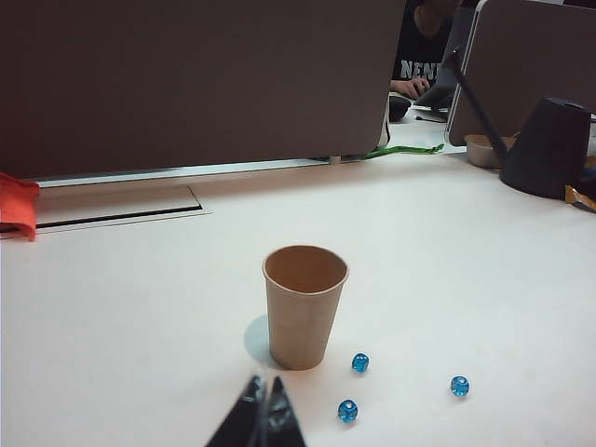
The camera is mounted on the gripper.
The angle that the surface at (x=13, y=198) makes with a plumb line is 71 deg.
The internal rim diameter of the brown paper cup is 2.7 in.
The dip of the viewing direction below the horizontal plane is 27 deg.
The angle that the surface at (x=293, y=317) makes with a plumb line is 9 deg.
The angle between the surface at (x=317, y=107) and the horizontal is 87 deg.
